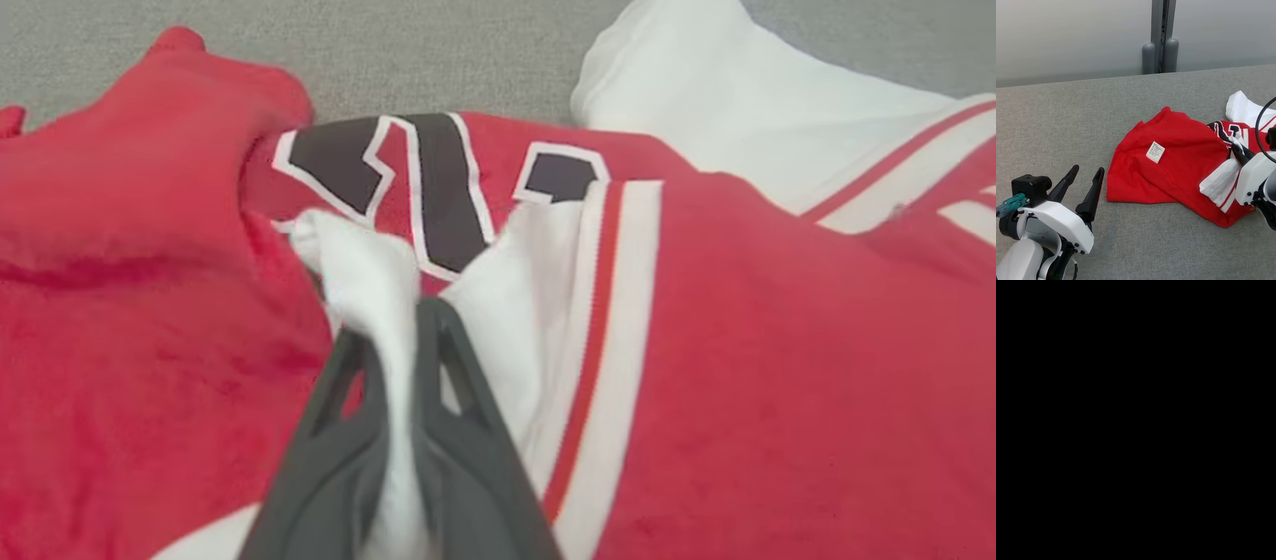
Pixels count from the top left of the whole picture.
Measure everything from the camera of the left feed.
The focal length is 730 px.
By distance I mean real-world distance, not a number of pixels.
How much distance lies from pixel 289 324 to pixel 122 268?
0.133ft

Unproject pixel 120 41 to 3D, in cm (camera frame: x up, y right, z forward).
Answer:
(10.1, -16.0, 28.3)

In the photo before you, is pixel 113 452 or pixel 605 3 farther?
pixel 605 3

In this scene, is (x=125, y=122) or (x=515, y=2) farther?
(x=515, y=2)

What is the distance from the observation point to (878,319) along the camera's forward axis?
154 mm

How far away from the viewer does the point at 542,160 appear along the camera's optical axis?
0.184 metres

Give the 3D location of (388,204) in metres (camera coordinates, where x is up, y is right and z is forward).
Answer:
(0.017, -0.025, 0.167)

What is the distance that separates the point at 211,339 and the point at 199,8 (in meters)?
0.212

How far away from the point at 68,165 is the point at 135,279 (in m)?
0.037

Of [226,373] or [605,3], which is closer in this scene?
[226,373]

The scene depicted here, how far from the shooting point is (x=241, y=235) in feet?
0.488

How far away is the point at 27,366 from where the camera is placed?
0.499 ft

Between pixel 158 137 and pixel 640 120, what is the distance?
0.127 metres

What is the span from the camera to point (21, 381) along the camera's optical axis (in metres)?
0.151

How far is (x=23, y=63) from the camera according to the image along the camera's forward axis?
27.6 cm

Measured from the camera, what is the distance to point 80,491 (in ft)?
0.471

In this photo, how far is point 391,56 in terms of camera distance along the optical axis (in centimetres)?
26.6
